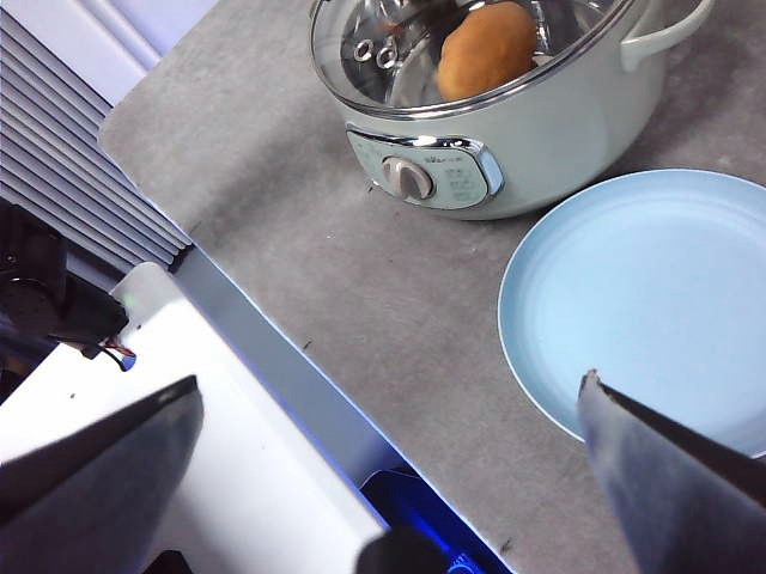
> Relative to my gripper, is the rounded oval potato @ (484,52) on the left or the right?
right
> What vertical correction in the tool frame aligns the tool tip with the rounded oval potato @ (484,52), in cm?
8.8 up
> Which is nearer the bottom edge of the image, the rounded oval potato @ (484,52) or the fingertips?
the fingertips
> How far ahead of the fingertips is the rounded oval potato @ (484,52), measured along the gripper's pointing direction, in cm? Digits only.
30.0
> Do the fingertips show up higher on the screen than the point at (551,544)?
yes
